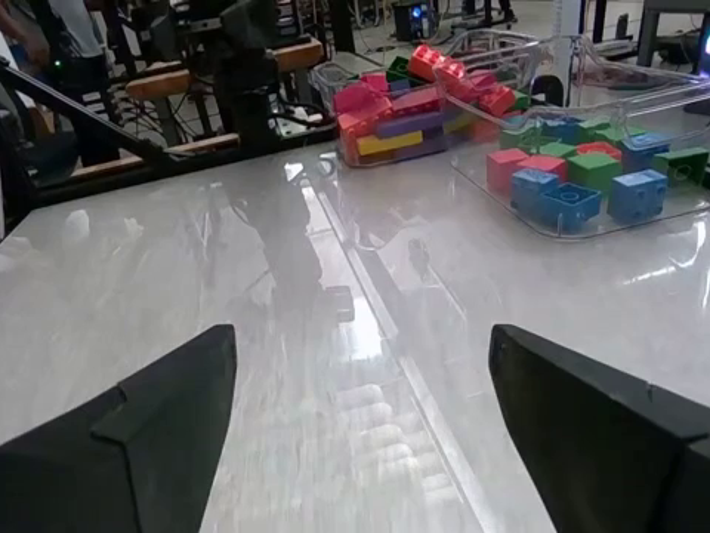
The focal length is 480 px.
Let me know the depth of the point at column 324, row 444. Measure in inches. 10.0 in.
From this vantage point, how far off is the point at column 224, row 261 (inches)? 17.1 in.
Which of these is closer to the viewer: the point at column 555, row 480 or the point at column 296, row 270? The point at column 555, row 480.
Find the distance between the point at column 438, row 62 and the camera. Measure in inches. 23.5 in.
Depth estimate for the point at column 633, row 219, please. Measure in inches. 15.9 in.
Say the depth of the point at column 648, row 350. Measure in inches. 11.3 in.
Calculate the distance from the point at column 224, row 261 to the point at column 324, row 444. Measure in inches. 9.1 in.
